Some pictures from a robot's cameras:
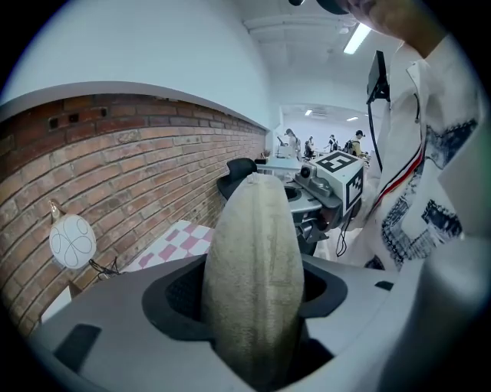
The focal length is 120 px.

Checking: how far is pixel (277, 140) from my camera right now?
That's 265.7 centimetres.
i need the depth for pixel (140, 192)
Depth: 41.8 centimetres.
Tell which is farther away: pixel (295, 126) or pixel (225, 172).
Pixel (295, 126) is the more distant one.
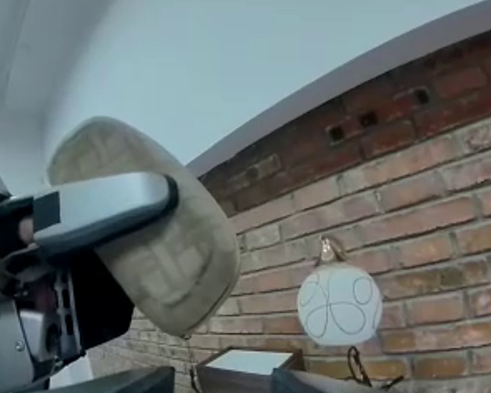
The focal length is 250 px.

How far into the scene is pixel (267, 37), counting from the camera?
53.5 centimetres or so.
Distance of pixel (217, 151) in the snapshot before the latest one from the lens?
The camera is 95.0 centimetres from pixel (217, 151) in the snapshot before the latest one.
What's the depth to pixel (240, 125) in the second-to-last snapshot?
Approximately 129.1 centimetres.
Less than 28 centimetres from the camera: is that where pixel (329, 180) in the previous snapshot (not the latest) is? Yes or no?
yes
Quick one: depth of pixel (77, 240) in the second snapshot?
11.4 centimetres.
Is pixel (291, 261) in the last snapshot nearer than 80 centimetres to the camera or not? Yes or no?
yes
